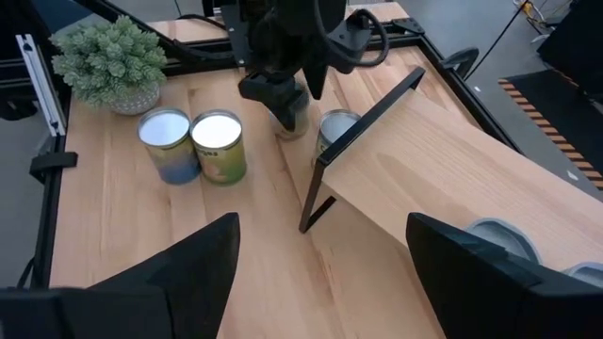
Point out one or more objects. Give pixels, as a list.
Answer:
- can (299, 121)

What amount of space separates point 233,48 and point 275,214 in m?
0.36

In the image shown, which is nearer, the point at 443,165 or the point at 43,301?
the point at 43,301

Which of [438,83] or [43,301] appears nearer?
[43,301]

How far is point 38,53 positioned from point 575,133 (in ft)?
8.04

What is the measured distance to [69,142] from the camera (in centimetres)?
48.5

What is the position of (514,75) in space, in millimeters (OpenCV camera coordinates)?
(1477, -653, 2069)

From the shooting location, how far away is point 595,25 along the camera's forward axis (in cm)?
186.9

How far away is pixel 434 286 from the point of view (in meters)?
0.09

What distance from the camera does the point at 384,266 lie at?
421mm

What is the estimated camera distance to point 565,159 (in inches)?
66.54

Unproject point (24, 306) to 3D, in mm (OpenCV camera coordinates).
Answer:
(-31, 15, 35)

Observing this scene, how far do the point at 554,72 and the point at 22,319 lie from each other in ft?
9.38

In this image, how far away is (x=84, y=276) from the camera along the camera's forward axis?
0.38 meters

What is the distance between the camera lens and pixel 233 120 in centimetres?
41.3

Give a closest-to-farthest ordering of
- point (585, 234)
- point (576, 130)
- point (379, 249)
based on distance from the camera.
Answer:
point (585, 234), point (379, 249), point (576, 130)

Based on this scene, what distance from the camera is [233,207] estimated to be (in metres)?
0.45

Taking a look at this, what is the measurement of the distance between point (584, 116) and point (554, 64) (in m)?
0.48
